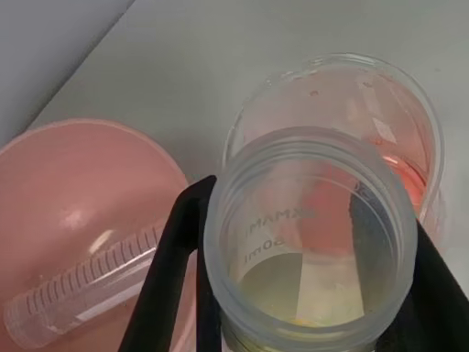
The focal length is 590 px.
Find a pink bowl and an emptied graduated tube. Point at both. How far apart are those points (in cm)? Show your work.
Pink bowl: pixel (82, 181), depth ≈ 32.5 cm
Emptied graduated tube: pixel (82, 292), depth ≈ 30.5 cm
Offset across the image ≈ 5.9 cm
Depth offset = 32.5 - 30.5 = 2.0 cm
Total distance = √(offset across the image² + depth offset²) = √(5.9² + 2.0²) = 6.2 cm
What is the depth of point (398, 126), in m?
0.231
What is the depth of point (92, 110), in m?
0.386
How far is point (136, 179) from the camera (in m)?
0.312
